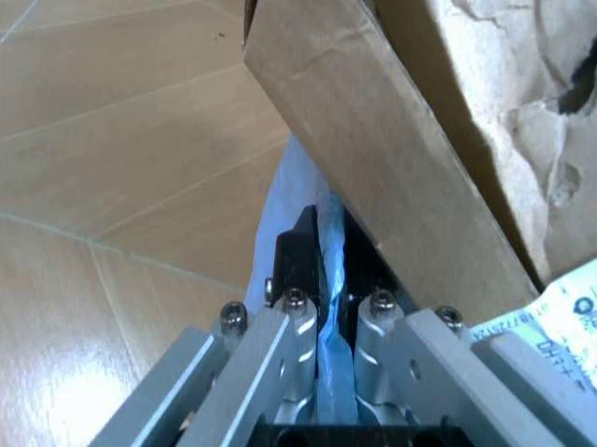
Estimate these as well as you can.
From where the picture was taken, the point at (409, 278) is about 0.11 m away.
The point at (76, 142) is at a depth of 0.39 m.
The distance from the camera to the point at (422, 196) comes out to 0.10 m.
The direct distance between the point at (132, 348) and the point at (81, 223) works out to 0.13 m.
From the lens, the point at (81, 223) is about 0.35 m away.
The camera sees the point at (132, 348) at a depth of 0.33 m.
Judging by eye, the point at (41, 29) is 0.43 m from the camera.
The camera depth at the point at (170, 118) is 0.44 m.
